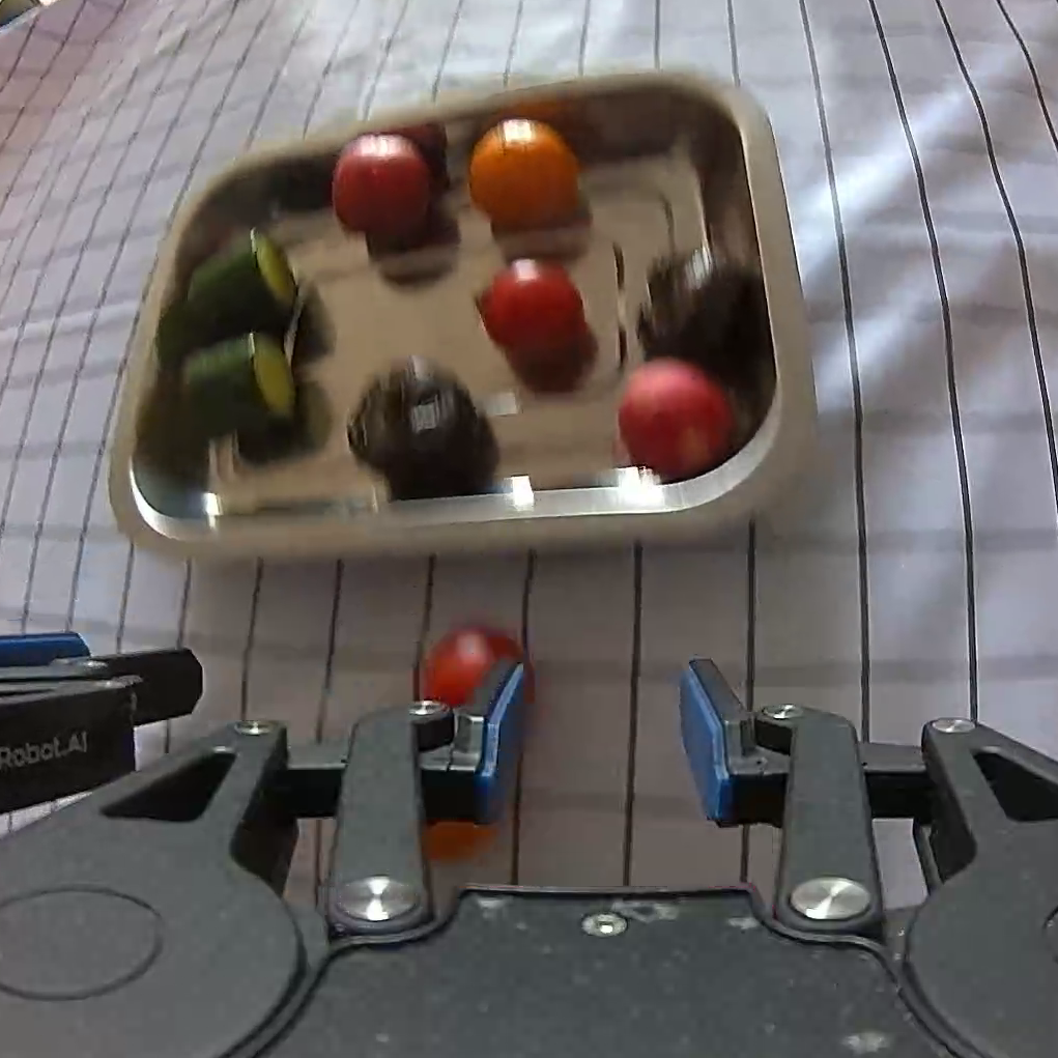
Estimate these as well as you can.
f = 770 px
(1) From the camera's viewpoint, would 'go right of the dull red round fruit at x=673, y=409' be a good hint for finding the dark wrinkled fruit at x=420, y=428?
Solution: No
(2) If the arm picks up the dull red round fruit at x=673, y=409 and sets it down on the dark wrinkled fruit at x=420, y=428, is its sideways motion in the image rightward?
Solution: No
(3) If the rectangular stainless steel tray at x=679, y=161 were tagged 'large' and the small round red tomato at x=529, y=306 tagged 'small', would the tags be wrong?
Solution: No
